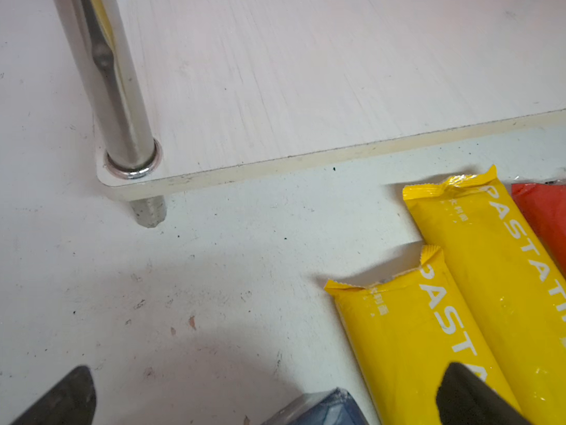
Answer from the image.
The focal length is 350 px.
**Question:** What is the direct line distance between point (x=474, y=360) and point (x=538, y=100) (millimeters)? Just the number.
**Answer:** 195

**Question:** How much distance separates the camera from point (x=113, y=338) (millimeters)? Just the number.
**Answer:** 211

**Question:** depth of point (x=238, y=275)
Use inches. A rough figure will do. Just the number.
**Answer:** 10

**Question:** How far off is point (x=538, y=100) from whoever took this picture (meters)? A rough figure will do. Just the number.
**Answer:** 0.28

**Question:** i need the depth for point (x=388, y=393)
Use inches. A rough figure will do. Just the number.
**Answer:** 8

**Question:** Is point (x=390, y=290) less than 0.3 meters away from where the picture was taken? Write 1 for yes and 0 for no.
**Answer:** 1

